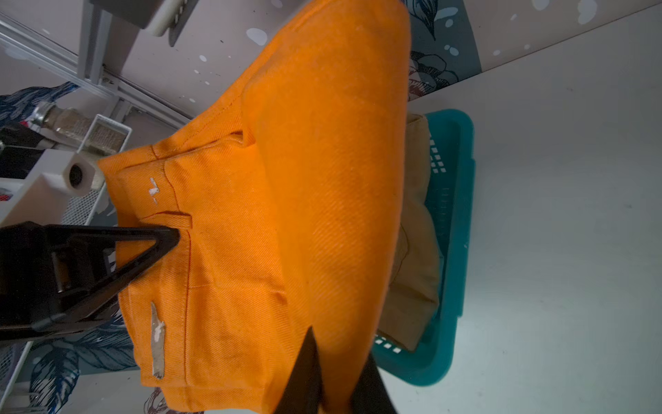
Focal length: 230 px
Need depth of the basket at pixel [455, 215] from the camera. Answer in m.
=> 0.231m
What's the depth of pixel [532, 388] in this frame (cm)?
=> 22.9cm
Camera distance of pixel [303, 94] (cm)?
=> 8.2cm
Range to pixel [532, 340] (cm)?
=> 23.9cm
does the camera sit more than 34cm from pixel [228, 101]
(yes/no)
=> no
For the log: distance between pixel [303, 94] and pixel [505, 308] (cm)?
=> 30.9cm
